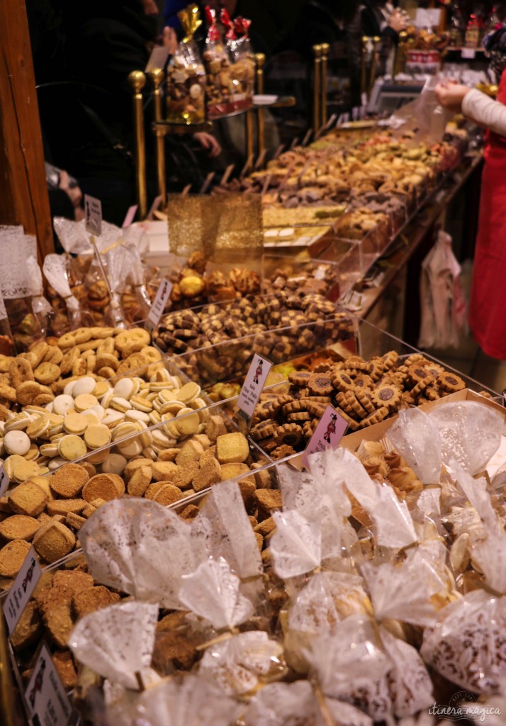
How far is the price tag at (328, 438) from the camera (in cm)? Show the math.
Opposite edges: (334, 408), (305, 465)
True size ≈ 12.7 cm
Apparent size = √((334 − 305)² + (465 − 408)²) = 64 px
Focal length ≈ 660 px
Depth = focal length × true size / apparent size = 660 × 12.7 / 64 = 131.0 cm
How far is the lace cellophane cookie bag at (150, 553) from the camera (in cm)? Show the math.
Opposite edges: (83, 526), (195, 569)
True size ≈ 18.3 cm
Apparent size = √((195 − 83)² + (569 − 526)²) = 120 px
Depth = focal length × true size / apparent size = 660 × 18.3 / 120 = 100.7 cm
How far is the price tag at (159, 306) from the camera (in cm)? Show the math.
Opposite edges: (169, 280), (150, 327)
True size ≈ 15.8 cm
Apparent size = √((169 − 150)² + (327 − 280)²) = 51 px
Depth = focal length × true size / apparent size = 660 × 15.8 / 51 = 204.5 cm
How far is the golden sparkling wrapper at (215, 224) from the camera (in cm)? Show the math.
Opposite edges: (167, 228), (262, 228)
True size ≈ 33.8 cm
Apparent size = 262 − 167 = 95 px
Depth = focal length × true size / apparent size = 660 × 33.8 / 95 = 234.8 cm
